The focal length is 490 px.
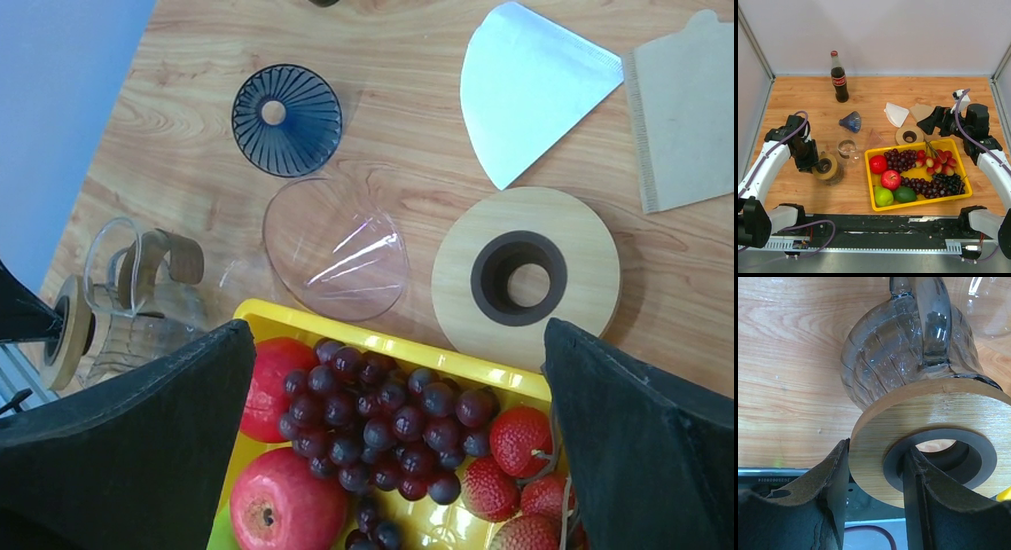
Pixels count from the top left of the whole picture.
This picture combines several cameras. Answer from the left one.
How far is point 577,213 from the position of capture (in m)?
0.287

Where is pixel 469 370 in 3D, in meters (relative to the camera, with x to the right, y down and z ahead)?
(0.056, 0.052, 0.266)

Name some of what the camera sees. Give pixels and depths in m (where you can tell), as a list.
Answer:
- white coffee filter (528,87): 0.332 m
- blue dripper (288,118): 0.474 m
- clear dripper (336,247)
- loose wooden ring (525,276)

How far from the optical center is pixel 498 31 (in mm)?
352

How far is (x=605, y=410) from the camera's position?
3.98 inches

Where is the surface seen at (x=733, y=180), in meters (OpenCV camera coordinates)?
(0.205, -0.053, 0.259)

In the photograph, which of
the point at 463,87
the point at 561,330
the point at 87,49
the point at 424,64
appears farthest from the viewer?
the point at 87,49

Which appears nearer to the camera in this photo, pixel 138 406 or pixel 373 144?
pixel 138 406

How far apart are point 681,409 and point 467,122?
0.301 m

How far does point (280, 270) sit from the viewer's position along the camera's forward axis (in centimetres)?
46.1

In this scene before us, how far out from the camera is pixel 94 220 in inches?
27.20

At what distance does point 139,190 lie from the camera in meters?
0.642

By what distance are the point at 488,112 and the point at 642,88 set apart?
0.099 m

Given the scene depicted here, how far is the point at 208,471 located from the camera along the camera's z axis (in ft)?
0.387

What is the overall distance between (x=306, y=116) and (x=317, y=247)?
12.5 centimetres

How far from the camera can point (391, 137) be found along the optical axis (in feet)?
1.371

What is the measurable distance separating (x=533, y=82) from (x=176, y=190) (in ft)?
1.409
